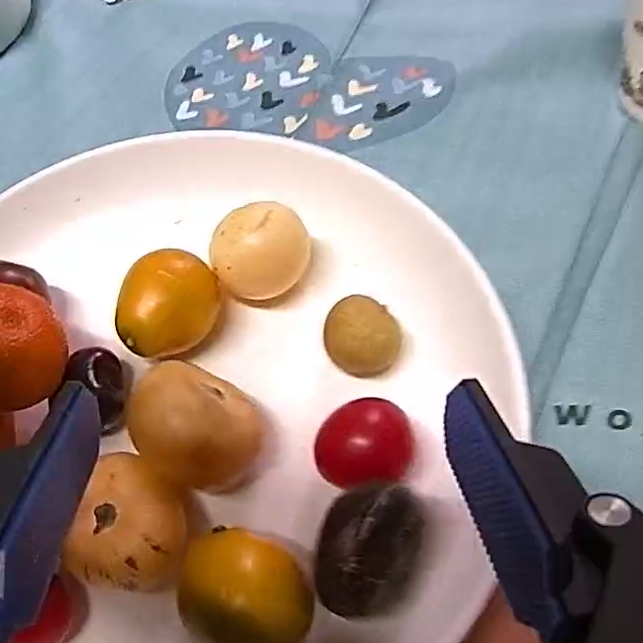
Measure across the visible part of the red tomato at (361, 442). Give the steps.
True size ≈ 3.1 cm
Edges: (313, 449), (414, 435)
Size in the image = sqrt((414 - 313)^2 + (449 - 435)^2) = 102 px
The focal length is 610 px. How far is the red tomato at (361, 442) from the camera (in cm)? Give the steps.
Depth = focal length * true size / size in the image = 610 * 3.1 / 102 = 18.5 cm
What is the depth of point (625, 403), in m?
0.193
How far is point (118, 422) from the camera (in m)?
0.208
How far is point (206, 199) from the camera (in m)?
0.268
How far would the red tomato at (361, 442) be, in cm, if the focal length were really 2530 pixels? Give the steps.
Depth = focal length * true size / size in the image = 2530 * 3.1 / 102 = 76.9 cm
